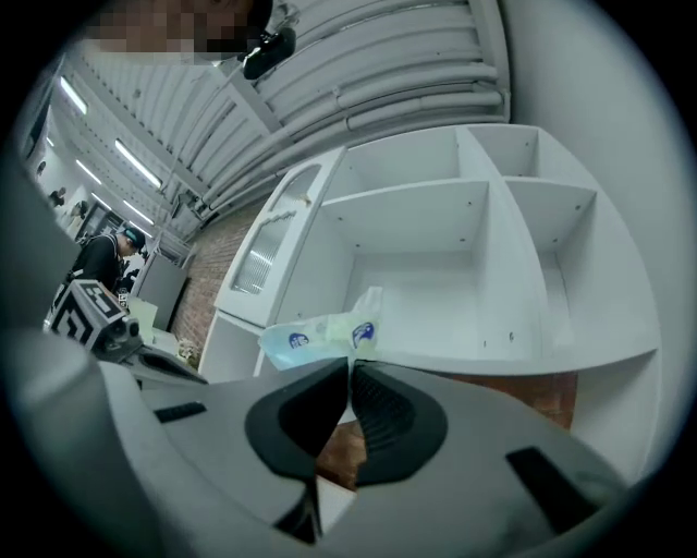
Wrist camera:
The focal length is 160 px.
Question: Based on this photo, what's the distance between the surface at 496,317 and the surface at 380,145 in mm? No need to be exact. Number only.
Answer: 596

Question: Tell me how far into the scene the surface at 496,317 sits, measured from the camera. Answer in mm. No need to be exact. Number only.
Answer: 236

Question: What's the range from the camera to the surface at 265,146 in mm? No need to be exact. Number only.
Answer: 1036

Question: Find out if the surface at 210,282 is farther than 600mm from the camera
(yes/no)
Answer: yes

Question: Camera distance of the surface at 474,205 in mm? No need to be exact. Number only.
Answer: 283

